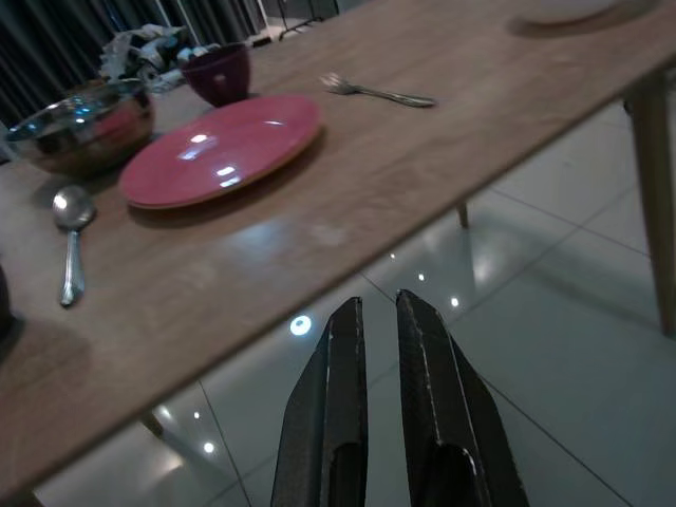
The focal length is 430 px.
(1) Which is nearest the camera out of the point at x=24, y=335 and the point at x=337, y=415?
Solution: The point at x=337, y=415
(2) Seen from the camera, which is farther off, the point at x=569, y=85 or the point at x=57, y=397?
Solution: The point at x=569, y=85
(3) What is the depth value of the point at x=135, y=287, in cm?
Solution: 29.7 centimeters
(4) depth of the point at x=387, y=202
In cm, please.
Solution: 29.4 centimeters
